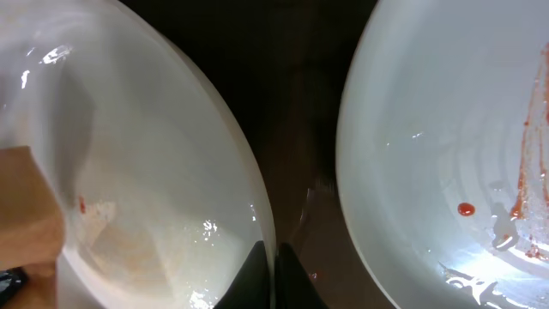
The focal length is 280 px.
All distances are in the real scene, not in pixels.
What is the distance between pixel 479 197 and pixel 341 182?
0.169ft

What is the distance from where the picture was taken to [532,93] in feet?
0.308

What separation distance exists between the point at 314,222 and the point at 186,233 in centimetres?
5.9

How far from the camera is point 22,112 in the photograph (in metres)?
0.135

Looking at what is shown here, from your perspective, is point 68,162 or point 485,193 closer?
point 485,193

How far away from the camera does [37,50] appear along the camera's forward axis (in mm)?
124

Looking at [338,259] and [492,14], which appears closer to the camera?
[492,14]

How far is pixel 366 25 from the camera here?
0.100 meters

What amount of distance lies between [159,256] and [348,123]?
109mm

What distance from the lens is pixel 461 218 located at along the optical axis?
11.0 centimetres

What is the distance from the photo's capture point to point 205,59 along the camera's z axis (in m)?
0.120

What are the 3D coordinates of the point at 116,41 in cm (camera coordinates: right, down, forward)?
(-6.4, -4.6, 11.4)

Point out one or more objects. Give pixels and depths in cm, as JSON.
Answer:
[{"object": "held plate", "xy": [94, 214], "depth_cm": 14.3}]

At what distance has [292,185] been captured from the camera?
128 millimetres

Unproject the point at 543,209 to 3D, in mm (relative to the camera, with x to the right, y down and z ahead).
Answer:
(100, 20, 102)

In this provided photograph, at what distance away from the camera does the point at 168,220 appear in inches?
5.10

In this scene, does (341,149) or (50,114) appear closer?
(341,149)

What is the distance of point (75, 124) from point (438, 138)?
0.161 metres
